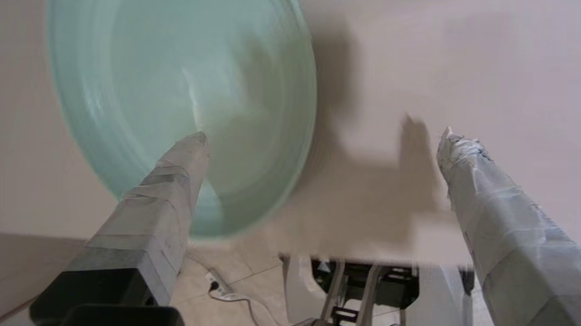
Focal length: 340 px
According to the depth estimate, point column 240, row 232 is 8.7 inches from the camera.
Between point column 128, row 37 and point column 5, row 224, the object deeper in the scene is point column 5, row 224.
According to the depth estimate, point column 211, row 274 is 59.1 inches from the camera.
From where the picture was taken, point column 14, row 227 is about 15.0 inches away.
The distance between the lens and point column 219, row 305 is 57.7 inches.
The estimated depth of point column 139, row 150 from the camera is 9.6 inches.
